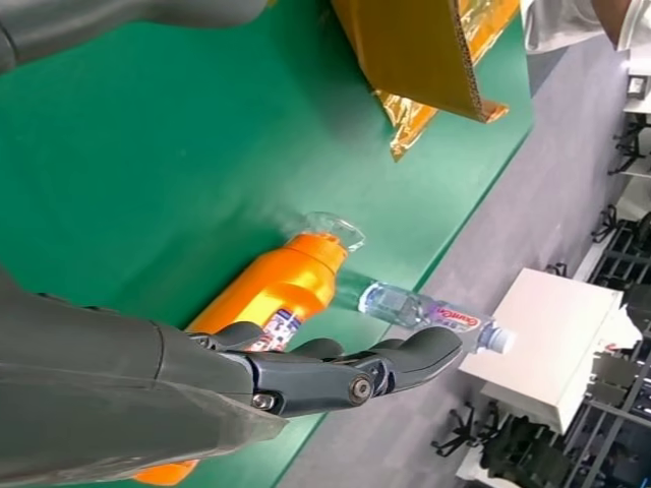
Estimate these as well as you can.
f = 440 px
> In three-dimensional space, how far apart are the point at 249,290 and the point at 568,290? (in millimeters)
2851 millimeters.
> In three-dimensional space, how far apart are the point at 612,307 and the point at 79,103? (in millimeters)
2983 millimeters.
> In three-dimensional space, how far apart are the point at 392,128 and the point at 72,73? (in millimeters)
337 millimeters.
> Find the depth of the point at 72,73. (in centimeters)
24.4 centimeters.
